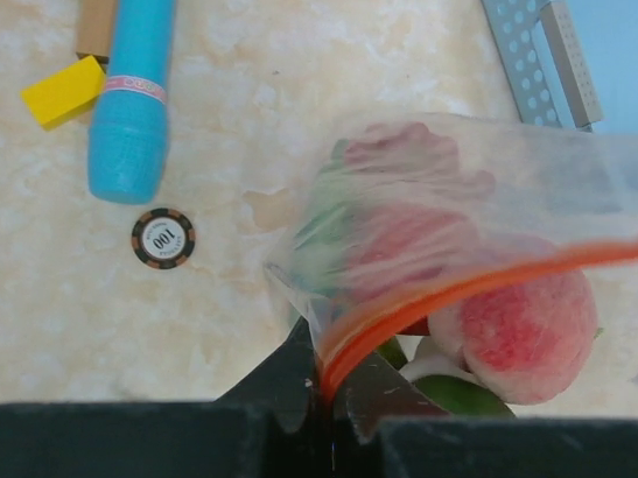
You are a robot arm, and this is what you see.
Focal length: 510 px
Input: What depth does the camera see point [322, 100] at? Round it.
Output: About 36 centimeters from the camera.
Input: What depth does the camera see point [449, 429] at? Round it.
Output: About 3 centimeters from the camera.
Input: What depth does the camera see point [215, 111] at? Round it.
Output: About 35 centimeters from the camera.
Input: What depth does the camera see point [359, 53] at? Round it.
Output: About 37 centimeters from the camera.
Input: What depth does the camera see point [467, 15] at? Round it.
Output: About 39 centimeters from the camera.
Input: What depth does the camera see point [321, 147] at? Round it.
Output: About 36 centimeters from the camera.
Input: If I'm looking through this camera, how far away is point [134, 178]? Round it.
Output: Looks like 29 centimeters.
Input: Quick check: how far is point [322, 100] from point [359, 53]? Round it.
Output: Around 5 centimeters.
